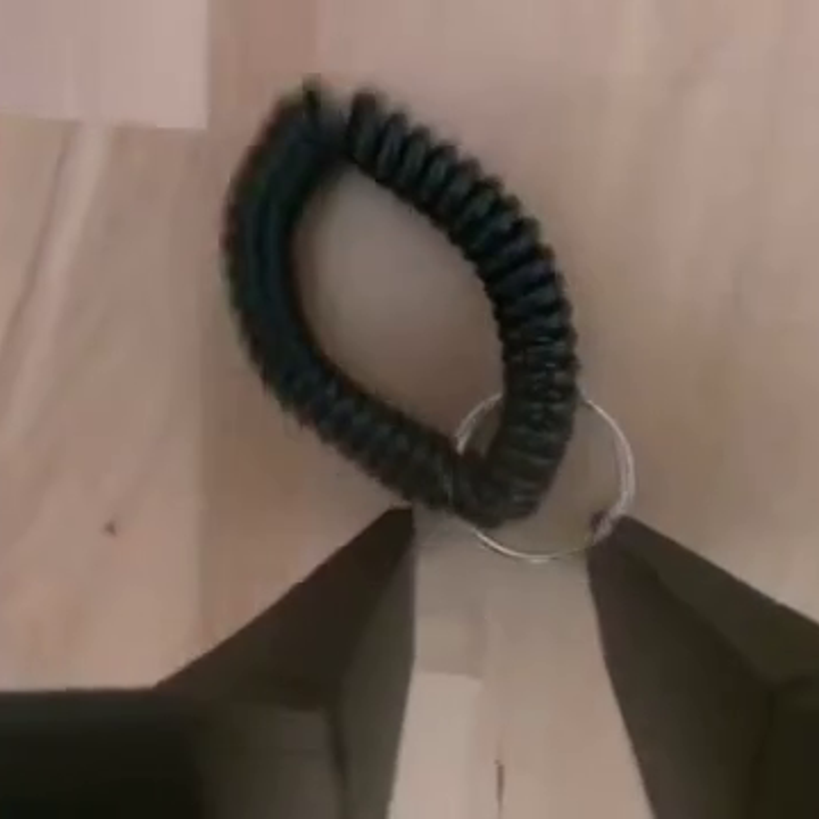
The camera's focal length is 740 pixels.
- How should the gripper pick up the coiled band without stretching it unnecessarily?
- Grip it gently and lift slowly.
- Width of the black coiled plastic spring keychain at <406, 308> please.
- Roughly 5.4cm
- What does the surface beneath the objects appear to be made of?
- The surface appears to be made of wood.
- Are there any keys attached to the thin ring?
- No, there are no keys attached to the ring.
